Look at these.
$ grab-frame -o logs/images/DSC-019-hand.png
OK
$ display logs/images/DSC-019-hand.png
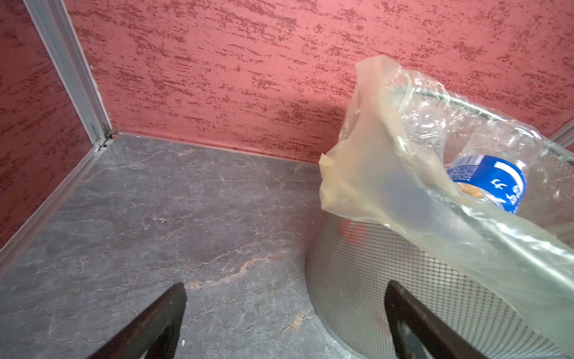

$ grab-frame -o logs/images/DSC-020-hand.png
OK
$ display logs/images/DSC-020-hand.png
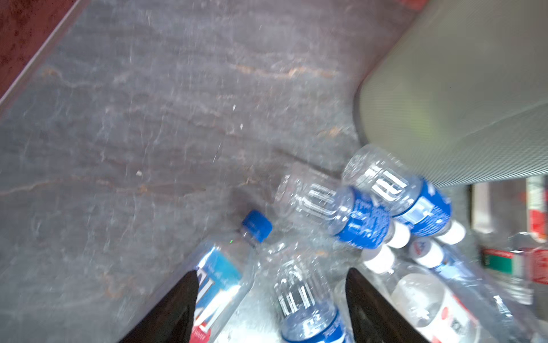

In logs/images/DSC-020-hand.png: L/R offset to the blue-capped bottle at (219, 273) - 4.6 centimetres to the left
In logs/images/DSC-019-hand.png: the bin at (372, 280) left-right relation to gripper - right
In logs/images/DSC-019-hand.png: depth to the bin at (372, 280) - 21.5 centimetres
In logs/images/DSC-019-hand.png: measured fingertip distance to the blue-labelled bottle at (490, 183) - 21.8 centimetres
